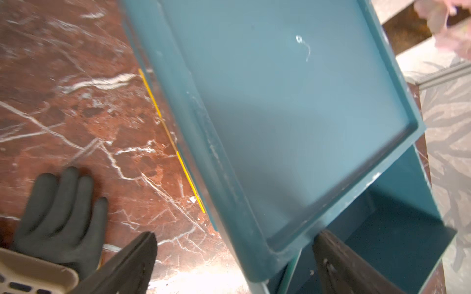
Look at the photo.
From the jaws, how far left or right is the black glove in millimeters? Digits only. Positive means left.
220

Looking down the gripper's axis, how far ahead of the tips is the black glove in millimeters? Digits only.
74

